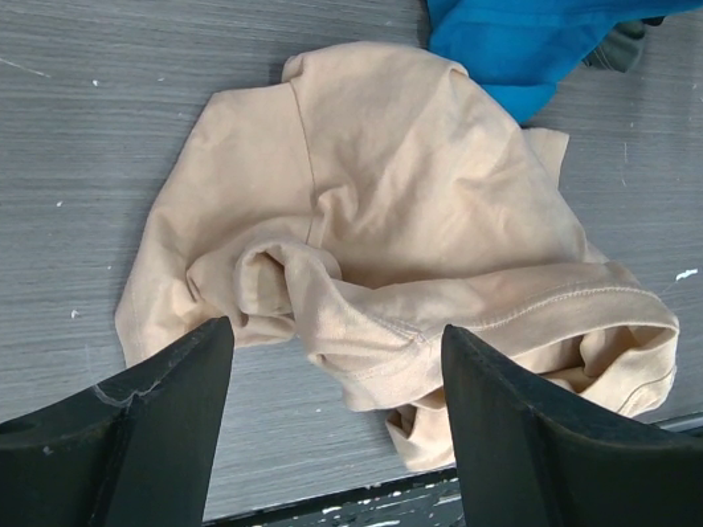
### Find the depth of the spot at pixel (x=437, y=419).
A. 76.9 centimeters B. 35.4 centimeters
B

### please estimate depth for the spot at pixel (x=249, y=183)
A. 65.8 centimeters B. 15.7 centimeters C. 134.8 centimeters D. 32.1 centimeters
D

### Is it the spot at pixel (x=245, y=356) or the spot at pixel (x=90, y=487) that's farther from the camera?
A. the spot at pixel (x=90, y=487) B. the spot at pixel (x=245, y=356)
B

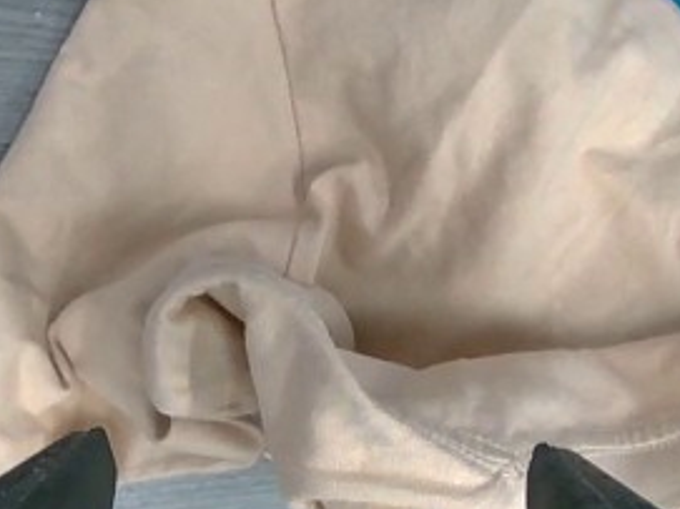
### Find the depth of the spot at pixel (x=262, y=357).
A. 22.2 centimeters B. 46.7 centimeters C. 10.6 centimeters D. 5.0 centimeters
A

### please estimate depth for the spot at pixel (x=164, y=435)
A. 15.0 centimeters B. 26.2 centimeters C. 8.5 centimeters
B

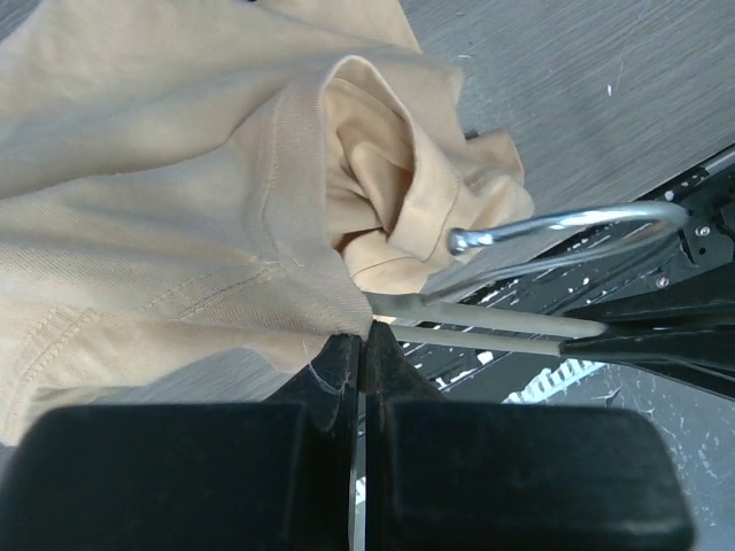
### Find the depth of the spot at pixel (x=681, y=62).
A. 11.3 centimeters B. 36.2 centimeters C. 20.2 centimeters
B

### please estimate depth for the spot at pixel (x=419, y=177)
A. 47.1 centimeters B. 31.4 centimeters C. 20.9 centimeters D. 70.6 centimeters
C

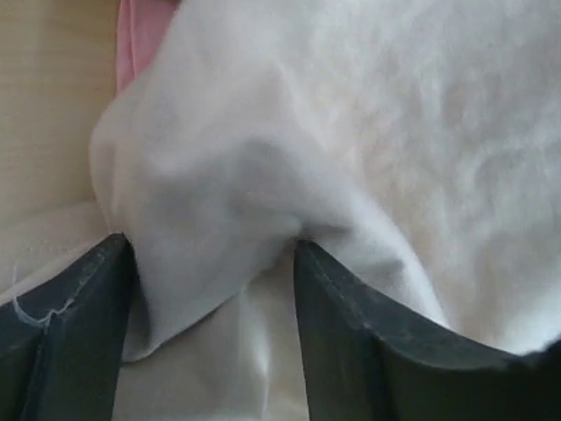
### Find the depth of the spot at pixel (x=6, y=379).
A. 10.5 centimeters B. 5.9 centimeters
B

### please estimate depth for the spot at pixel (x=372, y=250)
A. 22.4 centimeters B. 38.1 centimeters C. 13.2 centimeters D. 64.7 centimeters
C

